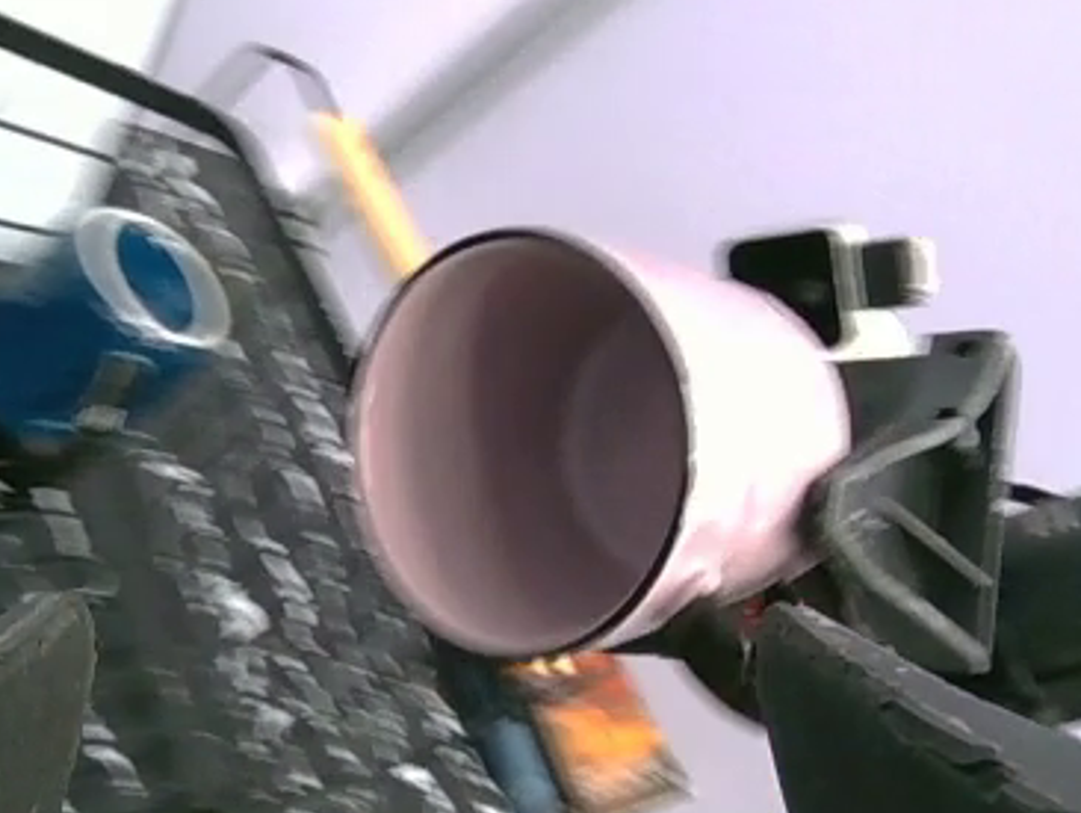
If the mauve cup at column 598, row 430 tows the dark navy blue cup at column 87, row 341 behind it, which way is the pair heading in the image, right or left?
right

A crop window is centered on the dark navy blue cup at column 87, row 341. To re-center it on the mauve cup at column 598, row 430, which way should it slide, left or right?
right

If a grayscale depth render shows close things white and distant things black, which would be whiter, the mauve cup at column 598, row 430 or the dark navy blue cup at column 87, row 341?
the mauve cup

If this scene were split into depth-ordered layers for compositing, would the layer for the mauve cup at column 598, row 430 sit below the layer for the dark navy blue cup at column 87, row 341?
no

